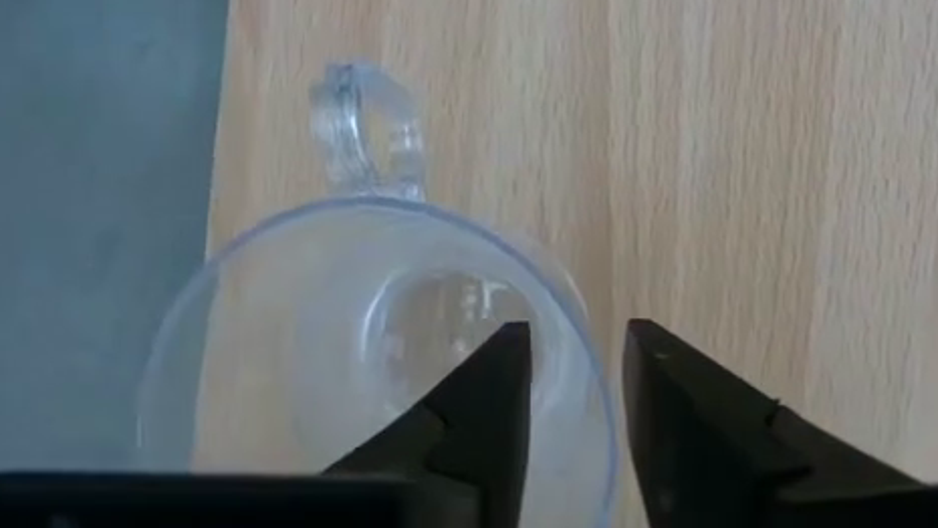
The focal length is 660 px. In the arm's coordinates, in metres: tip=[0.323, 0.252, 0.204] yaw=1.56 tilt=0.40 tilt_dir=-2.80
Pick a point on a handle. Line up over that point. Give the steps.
Handle: at (360, 97)
Where the gripper would land: (594, 314)
Gap right in the picture: about -0.065 m
Gap up in the picture: about 0.060 m
Picture right, in the arm's axes = (cos(yaw), sin(yaw)) = (cos(1.56), sin(1.56)) = (0.011, 1.000)
Picture up, in the arm's axes = (-sin(yaw), cos(yaw)) = (-1.000, 0.011)
Move = gap right * picture right + gap up * picture up = -0.065 * (0.011, 1.000) + 0.060 * (-1.000, 0.011) = (-0.061, -0.064) m
Goal = tip + move = (0.323, 0.252) + (-0.061, -0.064) = (0.262, 0.188) m
Length of the move = sqrt((-0.061)^2 + (-0.064)^2) = 0.088 m
Lined up before the move (within 0.02 m)? 0.088 >= 0.02, so no
